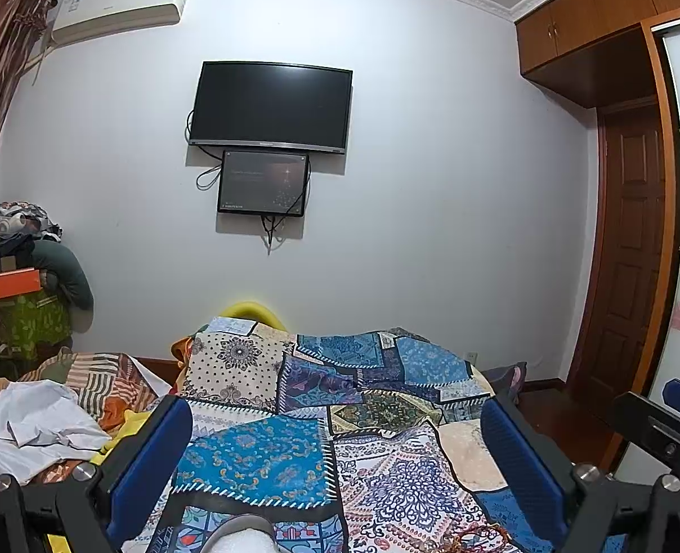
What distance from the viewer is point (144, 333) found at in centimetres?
156.8

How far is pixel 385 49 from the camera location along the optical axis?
61.47 inches

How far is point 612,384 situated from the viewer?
5.061 ft

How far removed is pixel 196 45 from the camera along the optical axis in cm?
139.8

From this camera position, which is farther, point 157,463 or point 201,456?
point 201,456

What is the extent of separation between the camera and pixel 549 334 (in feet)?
6.58

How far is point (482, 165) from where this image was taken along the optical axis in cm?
174.4

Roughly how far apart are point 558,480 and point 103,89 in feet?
6.97

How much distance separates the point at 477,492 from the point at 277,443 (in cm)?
31.0

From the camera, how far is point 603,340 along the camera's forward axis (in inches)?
65.86

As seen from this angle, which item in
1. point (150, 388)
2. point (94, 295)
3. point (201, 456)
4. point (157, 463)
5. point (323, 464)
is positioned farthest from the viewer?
point (94, 295)

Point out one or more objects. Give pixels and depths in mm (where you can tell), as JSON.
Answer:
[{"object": "door", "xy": [634, 252]}, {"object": "TV", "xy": [271, 106], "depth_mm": 1453}, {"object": "patchwork bedspread", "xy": [278, 455], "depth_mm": 452}]

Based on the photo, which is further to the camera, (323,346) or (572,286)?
(572,286)

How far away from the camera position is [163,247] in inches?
60.24

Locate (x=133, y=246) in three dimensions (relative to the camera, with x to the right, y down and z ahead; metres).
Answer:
(-1.025, -0.166, 1.498)

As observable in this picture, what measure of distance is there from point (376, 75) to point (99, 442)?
1.89 metres

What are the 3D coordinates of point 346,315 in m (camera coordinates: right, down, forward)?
(0.033, 0.197, 1.743)

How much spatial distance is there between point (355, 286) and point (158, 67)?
1.58 metres
